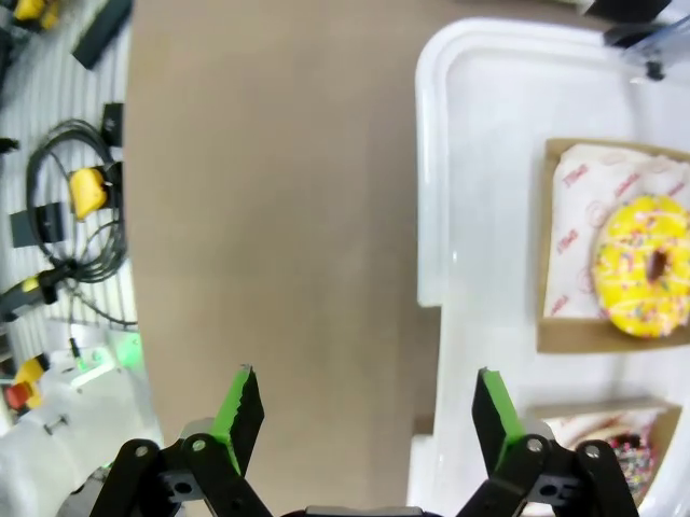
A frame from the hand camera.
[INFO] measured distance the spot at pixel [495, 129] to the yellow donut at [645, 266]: 13.2 cm
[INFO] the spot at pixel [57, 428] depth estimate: 34.4 cm
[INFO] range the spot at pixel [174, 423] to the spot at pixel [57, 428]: 18.3 cm
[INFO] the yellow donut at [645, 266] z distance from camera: 19.5 cm
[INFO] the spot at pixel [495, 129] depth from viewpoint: 22.5 cm
